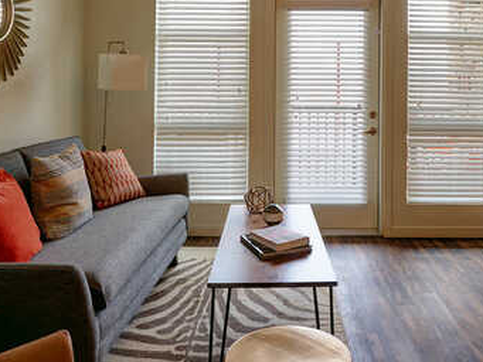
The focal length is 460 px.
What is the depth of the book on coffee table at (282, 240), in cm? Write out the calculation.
Edges: (247, 233), (310, 243)
Physical size ~ 29.9 cm
Size in pixels = sqrt((310 - 247)**2 + (243 - 233)**2) = 64 px
Depth = focal length * physical size / size in pixels = 460 * 29.9 / 64 = 214.9 cm
